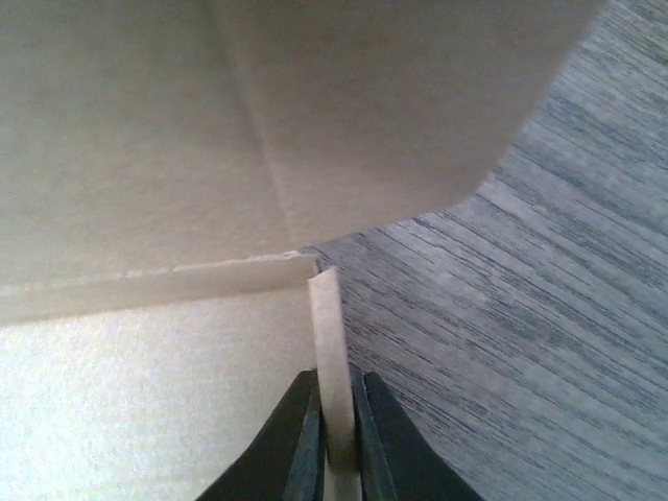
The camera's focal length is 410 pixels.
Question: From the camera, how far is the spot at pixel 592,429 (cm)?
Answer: 10.2 cm

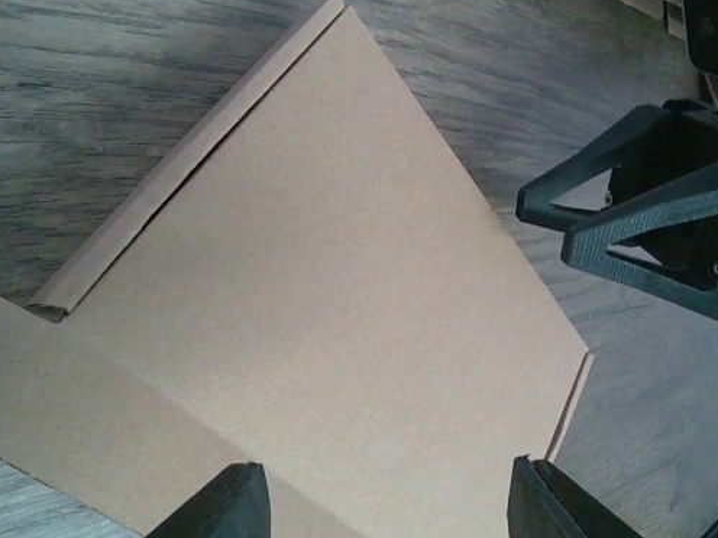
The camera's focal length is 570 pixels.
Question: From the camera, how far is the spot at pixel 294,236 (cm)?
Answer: 16.8 cm

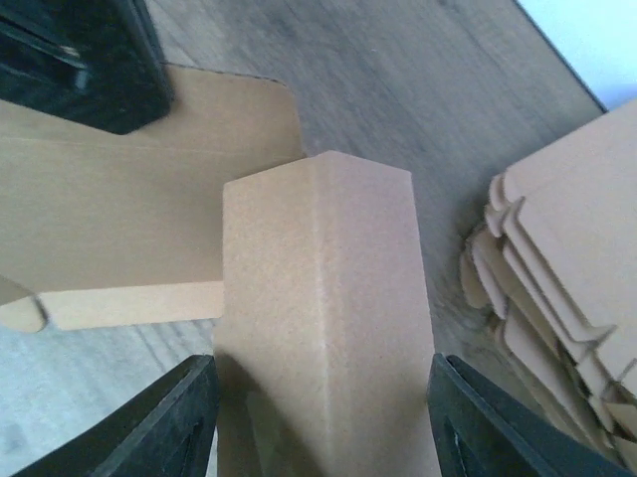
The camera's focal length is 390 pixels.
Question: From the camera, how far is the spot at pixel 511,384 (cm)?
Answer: 32.6 cm

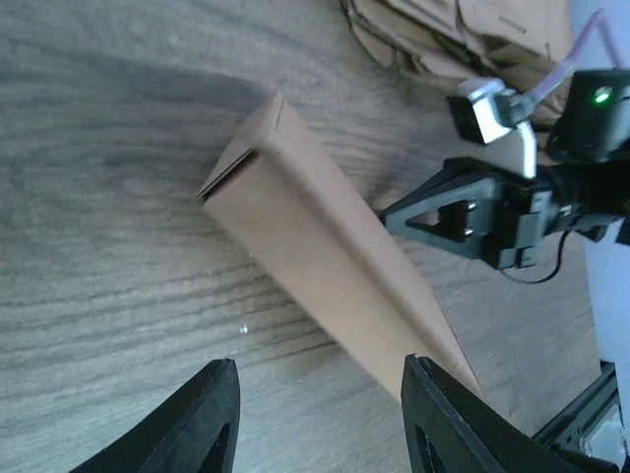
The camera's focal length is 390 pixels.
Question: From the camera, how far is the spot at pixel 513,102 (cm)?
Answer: 25.8 cm

